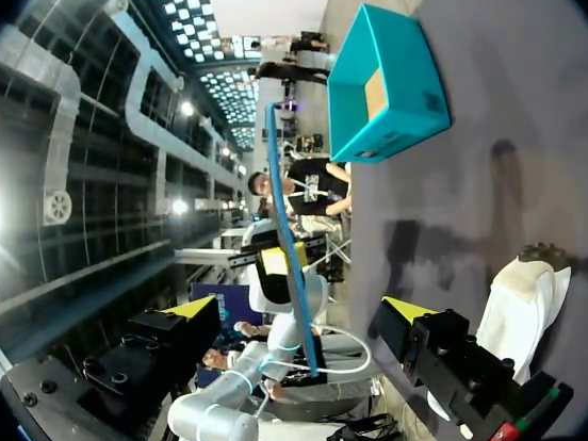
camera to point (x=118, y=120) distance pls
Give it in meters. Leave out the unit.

3.654

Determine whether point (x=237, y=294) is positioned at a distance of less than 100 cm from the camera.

no

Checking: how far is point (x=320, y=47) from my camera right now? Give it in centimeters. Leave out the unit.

406.2

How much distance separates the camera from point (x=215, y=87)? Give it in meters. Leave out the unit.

6.373

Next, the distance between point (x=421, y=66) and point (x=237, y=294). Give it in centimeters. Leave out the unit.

191.5

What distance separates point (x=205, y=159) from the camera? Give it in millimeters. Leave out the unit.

6822

